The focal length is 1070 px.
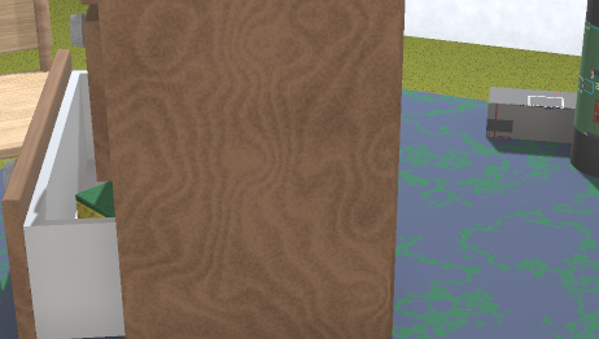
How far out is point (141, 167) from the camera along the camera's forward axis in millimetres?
713

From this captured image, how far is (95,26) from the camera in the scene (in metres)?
0.68

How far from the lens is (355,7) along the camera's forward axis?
67.7 cm

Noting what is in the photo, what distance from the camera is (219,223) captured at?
73.6cm

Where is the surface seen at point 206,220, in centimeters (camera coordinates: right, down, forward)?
(-6.3, 3.5, 73.4)

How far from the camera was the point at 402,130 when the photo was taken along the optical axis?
114.2cm

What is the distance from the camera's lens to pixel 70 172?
92.5 centimetres

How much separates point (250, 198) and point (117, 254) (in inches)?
4.14

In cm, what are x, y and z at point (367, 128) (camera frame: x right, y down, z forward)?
(4.6, -2.7, 71.5)

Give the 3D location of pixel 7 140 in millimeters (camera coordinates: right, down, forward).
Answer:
(-582, -59, 2156)

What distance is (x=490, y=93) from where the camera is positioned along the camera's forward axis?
1.13 metres

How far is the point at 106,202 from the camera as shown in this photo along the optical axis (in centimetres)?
91.5

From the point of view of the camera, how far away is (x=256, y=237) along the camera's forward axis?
743 mm
